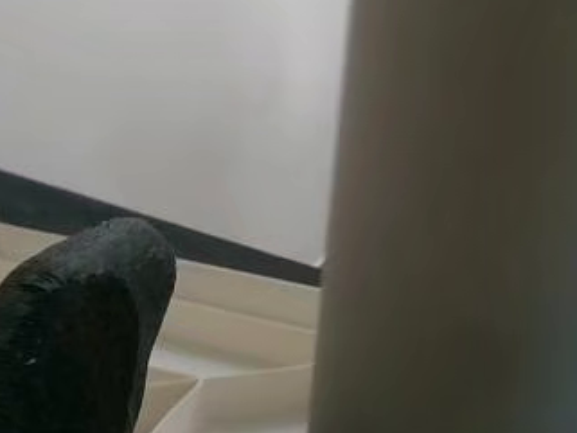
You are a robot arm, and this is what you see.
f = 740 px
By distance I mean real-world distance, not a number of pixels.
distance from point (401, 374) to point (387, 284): 9 millimeters
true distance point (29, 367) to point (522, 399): 46 millimeters
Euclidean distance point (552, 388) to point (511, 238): 19 millimeters
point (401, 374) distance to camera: 71 millimeters
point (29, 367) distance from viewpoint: 68 millimeters
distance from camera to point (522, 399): 69 millimeters
